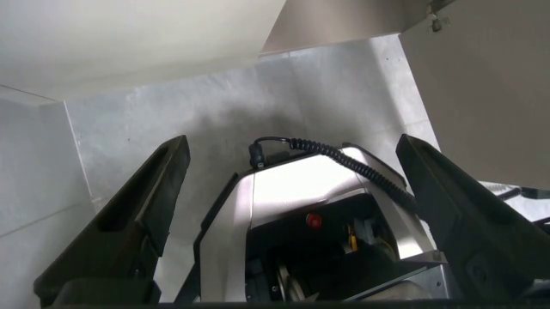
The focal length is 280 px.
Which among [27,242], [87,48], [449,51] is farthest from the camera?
[449,51]

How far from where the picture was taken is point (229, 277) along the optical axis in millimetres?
505

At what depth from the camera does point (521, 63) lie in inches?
20.07

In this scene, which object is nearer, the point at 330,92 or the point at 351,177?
the point at 351,177

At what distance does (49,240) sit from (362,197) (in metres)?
0.591

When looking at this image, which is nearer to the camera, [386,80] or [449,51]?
[449,51]

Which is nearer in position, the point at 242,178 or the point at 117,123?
the point at 242,178

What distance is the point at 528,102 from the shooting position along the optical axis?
516mm

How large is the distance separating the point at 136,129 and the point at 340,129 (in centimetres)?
52.4

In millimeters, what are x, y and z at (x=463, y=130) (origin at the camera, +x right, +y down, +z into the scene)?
(454, -70, 654)

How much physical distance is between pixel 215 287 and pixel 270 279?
0.109 meters

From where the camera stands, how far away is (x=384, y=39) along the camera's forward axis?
0.778m

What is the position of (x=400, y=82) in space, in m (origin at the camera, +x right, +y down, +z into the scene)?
(0.371, -0.222, 0.800)

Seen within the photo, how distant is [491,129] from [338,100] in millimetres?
352

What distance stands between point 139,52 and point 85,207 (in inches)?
18.09

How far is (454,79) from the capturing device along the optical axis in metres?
0.624

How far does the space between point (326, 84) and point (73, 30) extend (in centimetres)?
59.9

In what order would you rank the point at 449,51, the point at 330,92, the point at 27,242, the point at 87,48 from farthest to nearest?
1. the point at 330,92
2. the point at 449,51
3. the point at 27,242
4. the point at 87,48

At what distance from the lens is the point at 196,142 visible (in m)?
0.697

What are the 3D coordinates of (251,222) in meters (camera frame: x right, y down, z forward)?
(-0.039, 0.116, 0.513)

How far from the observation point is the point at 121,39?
12.04 inches

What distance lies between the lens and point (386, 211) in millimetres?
566

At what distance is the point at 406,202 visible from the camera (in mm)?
564
